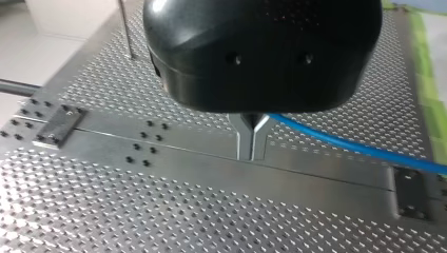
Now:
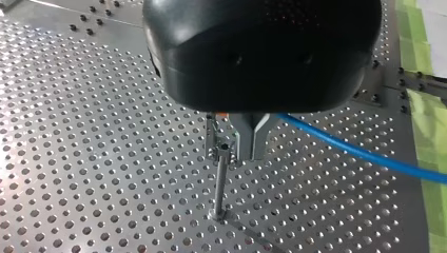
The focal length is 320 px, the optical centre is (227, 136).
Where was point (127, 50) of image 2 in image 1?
[184, 180]
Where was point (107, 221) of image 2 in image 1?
out of view
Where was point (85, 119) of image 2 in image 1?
out of view
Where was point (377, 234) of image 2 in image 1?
out of view
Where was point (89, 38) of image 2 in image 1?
[146, 170]
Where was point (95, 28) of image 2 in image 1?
[149, 158]
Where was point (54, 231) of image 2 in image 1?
out of view
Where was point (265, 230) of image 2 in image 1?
out of view
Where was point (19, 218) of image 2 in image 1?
out of view
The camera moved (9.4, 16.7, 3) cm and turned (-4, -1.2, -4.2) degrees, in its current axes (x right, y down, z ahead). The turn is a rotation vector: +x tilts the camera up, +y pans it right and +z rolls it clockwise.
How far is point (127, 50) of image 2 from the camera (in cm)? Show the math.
Match in image 1: (184, 180)
Lens distortion: small
Without the rotation = (184, 180) rotated by (4, 1.2, 4.2) degrees = (189, 154)
Shift in y = 154 - 50 = 104 px
Pixels from centre = 154 - 136 = 18 px
Depth = (focal length * move down - pixels from centre * move ahead) / shift = (320 * 16.7 - 18 * 3) / 104 = (5344 - 54) / 104 = 5290 / 104 = 50.9 cm
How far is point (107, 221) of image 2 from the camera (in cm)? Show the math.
Match in image 1: out of view, so can't triangulate
Depth: about 33.4 cm
